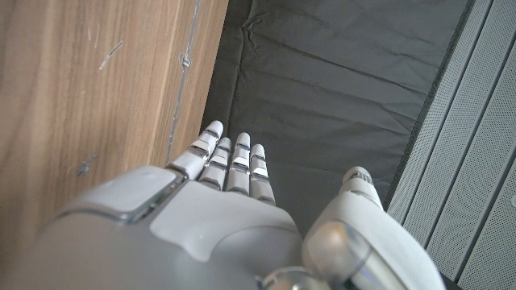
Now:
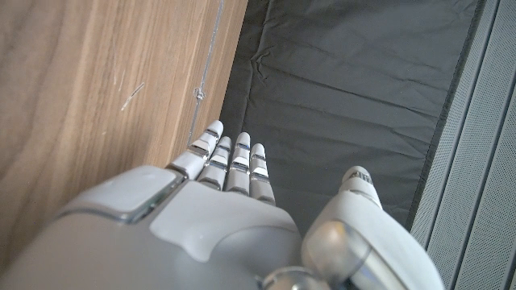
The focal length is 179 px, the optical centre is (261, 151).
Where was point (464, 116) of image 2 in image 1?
[453, 95]
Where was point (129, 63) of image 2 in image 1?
[103, 17]
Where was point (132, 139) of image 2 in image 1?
[114, 102]
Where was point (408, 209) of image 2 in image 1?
[390, 183]
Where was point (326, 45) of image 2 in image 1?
[321, 13]
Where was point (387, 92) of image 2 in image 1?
[380, 67]
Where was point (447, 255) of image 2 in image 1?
[422, 225]
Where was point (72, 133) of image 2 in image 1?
[47, 88]
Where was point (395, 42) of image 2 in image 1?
[392, 13]
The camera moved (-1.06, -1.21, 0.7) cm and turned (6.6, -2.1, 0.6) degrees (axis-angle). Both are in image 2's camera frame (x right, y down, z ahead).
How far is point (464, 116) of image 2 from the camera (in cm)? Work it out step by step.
Same point in image 1: (453, 95)
Lens distortion: small
With the camera's turn undone = (453, 95) rotated by (-6.6, 2.1, -0.6) degrees = (461, 113)
Disparity in x = 461 - 464 = -3 px, too small to triangulate
Depth by eye ≈ 120.8 cm
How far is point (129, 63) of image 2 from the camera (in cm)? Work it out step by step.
Same point in image 1: (103, 17)
Lens distortion: small, but non-square pixels can throw off triangulation
Depth by eye ≈ 16.2 cm
